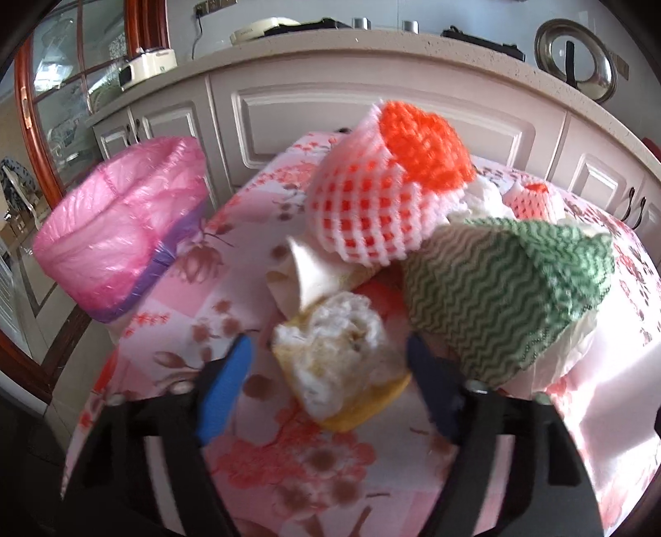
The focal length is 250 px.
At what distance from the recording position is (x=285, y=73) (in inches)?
14.74

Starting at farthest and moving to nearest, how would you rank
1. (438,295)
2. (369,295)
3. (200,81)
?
(200,81), (369,295), (438,295)

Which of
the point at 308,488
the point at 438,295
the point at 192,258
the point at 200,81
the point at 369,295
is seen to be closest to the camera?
the point at 308,488

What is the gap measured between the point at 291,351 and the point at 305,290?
0.109ft

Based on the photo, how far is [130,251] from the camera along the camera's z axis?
17.3 centimetres

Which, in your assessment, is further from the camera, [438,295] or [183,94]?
[183,94]

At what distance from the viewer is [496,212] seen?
0.157 m

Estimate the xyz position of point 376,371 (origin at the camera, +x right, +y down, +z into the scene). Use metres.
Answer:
(0.022, 0.046, 0.111)

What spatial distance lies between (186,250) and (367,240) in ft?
0.597

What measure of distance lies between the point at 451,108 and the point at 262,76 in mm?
365

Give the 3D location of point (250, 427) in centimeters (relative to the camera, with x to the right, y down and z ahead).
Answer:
(-4.4, 8.6, 11.7)

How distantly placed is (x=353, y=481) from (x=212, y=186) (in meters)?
0.750

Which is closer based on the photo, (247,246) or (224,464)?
(224,464)

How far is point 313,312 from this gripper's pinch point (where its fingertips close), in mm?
16

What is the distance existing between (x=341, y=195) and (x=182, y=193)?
17.8 cm

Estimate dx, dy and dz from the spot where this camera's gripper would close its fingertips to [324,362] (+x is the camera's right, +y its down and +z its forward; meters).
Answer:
(-0.002, 0.008, -0.015)

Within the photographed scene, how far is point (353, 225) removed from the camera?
0.113 metres

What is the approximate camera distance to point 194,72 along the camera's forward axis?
1.231 ft

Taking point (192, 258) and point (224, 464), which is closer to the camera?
point (224, 464)

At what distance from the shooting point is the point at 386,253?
0.403ft

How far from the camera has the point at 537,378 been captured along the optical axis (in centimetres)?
8.6

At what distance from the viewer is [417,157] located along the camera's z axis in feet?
0.308

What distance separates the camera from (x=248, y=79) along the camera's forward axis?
1.299 ft

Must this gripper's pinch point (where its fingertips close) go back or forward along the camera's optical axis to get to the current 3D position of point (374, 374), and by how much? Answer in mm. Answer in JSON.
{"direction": "back", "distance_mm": 20}

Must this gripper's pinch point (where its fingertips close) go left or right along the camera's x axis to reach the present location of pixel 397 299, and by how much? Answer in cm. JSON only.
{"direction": "right", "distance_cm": 4.7}

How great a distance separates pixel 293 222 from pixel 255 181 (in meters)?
0.108

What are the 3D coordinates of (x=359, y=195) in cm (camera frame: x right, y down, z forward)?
(1.3, -3.3, 10.6)
